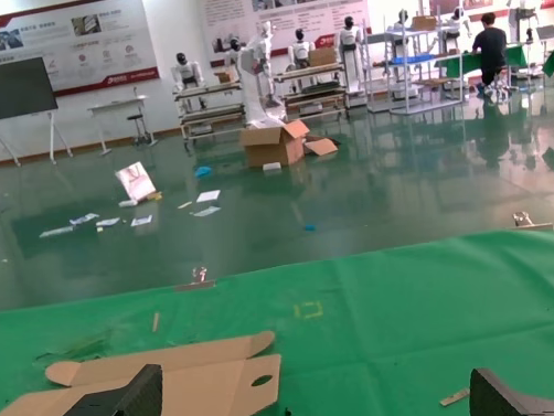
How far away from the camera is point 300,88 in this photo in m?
6.306

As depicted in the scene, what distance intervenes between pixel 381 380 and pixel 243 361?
0.168m

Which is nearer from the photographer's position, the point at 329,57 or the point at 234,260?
the point at 234,260

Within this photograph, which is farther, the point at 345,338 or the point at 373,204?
the point at 373,204

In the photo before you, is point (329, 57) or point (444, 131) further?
point (329, 57)

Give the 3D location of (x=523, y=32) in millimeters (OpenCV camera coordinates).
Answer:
(3369, -2396, 5669)

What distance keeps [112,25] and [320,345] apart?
21.036 ft

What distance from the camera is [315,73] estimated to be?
6004 millimetres

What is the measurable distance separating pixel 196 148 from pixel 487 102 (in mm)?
4009

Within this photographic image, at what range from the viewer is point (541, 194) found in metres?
2.819

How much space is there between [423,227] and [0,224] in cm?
384.5

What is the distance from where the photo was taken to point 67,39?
591.6 cm

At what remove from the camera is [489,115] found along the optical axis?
510.6cm

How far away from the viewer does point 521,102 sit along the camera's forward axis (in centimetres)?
548.4

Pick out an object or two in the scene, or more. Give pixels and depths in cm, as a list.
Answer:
- holed box (172, 390): 50.6 cm

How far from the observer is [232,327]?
0.638m

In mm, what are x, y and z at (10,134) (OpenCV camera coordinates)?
(-3890, -1081, 6346)

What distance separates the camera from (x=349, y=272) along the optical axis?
2.369 feet
